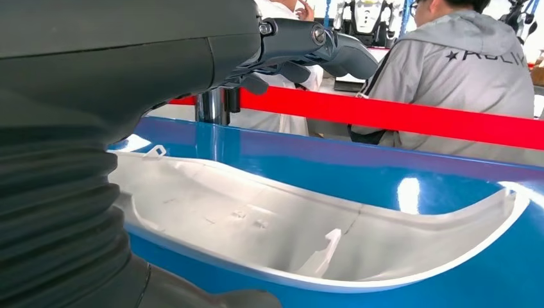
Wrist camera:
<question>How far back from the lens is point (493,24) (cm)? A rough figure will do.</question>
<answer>72</answer>
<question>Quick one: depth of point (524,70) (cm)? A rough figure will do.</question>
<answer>73</answer>
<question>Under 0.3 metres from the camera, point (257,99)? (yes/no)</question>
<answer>No.</answer>
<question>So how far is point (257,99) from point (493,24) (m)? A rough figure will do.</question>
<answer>0.68</answer>
